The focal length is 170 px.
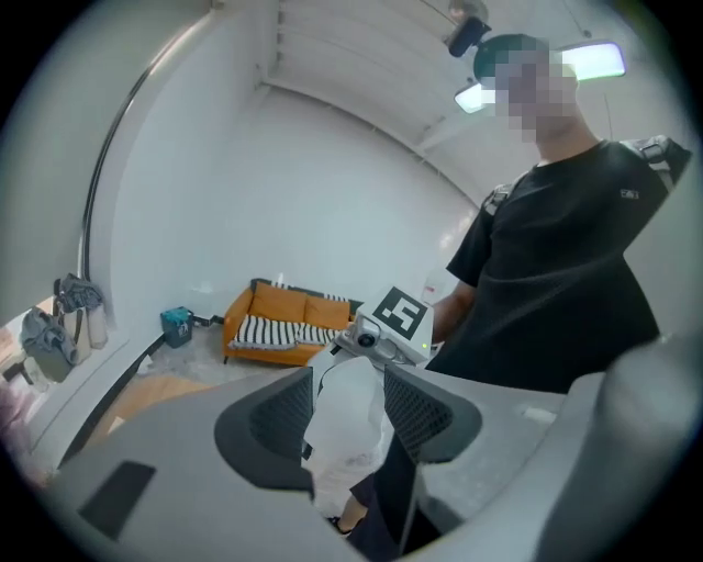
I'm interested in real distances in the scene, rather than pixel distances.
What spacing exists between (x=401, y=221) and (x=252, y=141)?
194.2 centimetres

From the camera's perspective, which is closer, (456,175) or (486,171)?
(486,171)

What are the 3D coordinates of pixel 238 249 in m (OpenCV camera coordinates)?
(-1.130, -0.334, 1.498)

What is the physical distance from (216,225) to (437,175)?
286.2cm

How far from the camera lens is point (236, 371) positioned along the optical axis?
1130mm

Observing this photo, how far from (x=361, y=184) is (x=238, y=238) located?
1463 mm

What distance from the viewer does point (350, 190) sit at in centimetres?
172.8

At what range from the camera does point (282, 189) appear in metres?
1.500

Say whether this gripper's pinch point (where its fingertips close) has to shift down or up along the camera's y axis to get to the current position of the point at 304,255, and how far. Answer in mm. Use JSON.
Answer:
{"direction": "up", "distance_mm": 348}

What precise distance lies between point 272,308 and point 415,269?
73.28 inches

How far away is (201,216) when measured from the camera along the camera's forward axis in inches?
49.67

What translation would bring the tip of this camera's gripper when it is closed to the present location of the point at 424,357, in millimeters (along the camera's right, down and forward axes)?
(72, 27, 49)

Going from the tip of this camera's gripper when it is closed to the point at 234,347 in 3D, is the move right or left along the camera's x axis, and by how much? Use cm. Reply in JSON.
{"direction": "left", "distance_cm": 86.6}

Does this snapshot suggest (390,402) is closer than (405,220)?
Yes

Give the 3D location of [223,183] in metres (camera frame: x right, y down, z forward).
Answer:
(-1.249, -0.980, 1.268)

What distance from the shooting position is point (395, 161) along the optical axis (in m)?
1.795

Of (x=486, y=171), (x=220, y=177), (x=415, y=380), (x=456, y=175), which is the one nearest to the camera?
(x=415, y=380)

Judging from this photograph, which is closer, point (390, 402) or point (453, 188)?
point (390, 402)

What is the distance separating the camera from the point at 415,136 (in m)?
1.597

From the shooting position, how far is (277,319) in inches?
56.72

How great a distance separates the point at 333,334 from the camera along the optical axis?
5.113 feet

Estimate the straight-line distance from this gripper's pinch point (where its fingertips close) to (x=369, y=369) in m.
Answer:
0.073

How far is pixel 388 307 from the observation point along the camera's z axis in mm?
191

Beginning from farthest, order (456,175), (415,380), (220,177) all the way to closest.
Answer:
1. (456,175)
2. (220,177)
3. (415,380)

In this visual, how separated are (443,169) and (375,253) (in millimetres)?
1593

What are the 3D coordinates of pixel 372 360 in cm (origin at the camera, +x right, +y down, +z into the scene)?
(2.6, 8.9, 17.6)

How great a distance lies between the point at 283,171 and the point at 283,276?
110.5 cm
